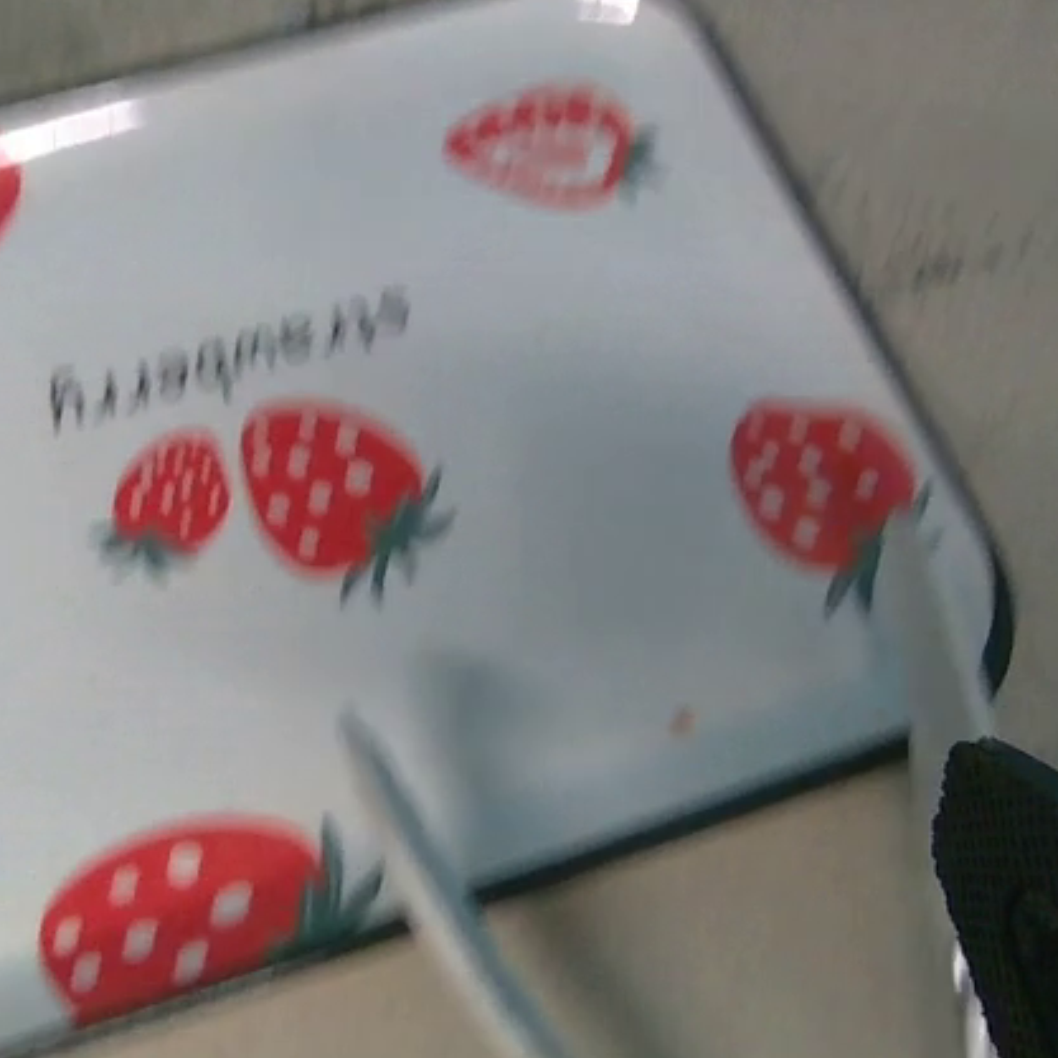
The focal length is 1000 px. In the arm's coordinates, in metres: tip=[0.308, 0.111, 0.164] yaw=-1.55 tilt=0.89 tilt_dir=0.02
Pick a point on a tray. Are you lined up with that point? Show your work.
Tray: pixel (409, 364)
Where the gripper would land if it went straight down: (463, 853)
Gap right in the image ≈ -0.015 m
Gap up in the image ≈ 0.134 m
Image right, in the arm's axes = (cos(yaw), sin(yaw)) = (cos(-1.55), sin(-1.55)) = (0.021, -1.000)
Image up, in the arm's axes = (-sin(yaw), cos(yaw)) = (1.000, 0.021)
Move = gap right · image right + gap up · image up = -0.015 · (0.021, -1.000) + 0.134 · (1.000, 0.021) = (0.134, 0.018) m
Goal = tip + move = (0.308, 0.111) + (0.134, 0.018) = (0.442, 0.129) m
Length of the move = √(0.134² + 0.018²) = 0.135 m
Lined up (within 0.02 m)? 0.135 ≥ 0.02, so no
